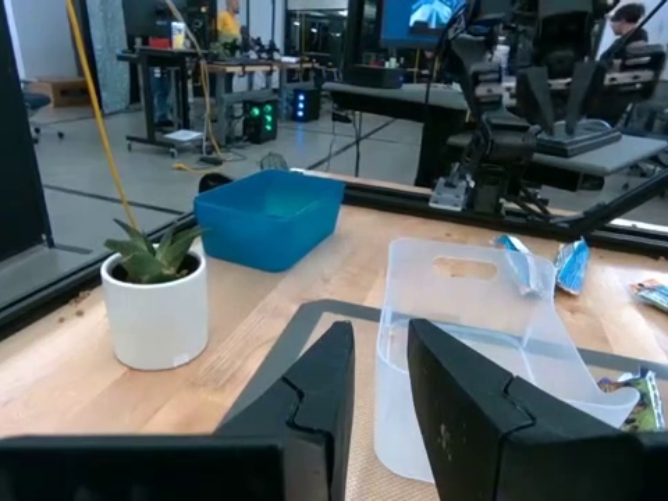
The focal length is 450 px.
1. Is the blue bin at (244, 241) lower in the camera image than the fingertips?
no
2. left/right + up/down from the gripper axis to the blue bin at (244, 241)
left: 117 mm, down: 106 mm
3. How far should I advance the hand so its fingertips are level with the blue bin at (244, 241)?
about 394 mm
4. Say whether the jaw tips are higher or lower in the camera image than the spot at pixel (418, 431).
higher
